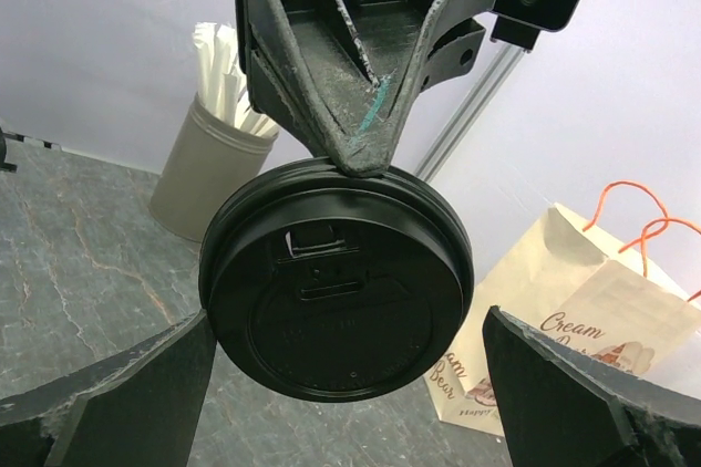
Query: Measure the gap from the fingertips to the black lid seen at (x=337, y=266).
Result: Something like 0.024 metres.
